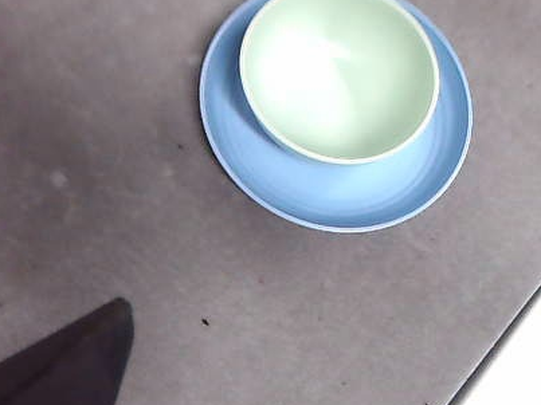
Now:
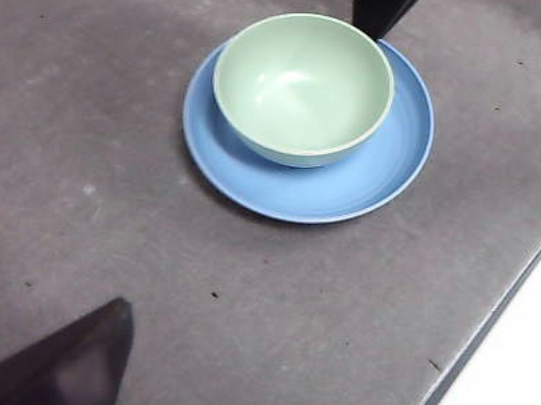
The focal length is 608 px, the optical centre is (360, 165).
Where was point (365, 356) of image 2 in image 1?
[361, 397]
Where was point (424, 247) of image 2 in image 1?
[432, 268]
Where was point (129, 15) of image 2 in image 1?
out of view
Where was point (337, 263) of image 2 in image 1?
[338, 286]
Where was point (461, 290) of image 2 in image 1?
[465, 322]
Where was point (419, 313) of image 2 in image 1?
[419, 348]
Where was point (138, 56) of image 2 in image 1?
out of view
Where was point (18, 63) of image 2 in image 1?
out of view
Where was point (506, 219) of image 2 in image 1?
[521, 236]
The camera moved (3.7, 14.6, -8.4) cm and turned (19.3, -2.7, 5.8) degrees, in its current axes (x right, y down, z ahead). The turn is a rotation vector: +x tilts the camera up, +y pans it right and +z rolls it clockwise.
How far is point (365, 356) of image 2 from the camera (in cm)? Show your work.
In image 1: (361, 397)
Lens distortion: small
Corrected for the turn = (361, 397) rotated by (-19.3, 2.7, -5.8) degrees = (434, 676)
Shift in y = 676 − 356 = 320 px
Pixels from centre = 676 − 165 = 511 px
Depth = (focal length × move down − pixels from centre × move ahead) / shift = (608 × 14.6 − 511 × (-8.4)) / 320 = (8876.8 − (-4292.4)) / 320 = 13169.2 / 320 = 41.2 cm
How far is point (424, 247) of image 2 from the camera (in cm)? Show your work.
In image 1: (432, 268)
Lens distortion: small
Corrected for the turn = (432, 268) rotated by (-19.3, 2.7, -5.8) degrees = (495, 491)
Shift in y = 491 − 247 = 244 px
Pixels from centre = 491 − 165 = 326 px
Depth = (focal length × move down − pixels from centre × move ahead) / shift = (608 × 14.6 − 326 × (-8.4)) / 244 = (8876.8 − (-2738.4)) / 244 = 11615.2 / 244 = 47.6 cm
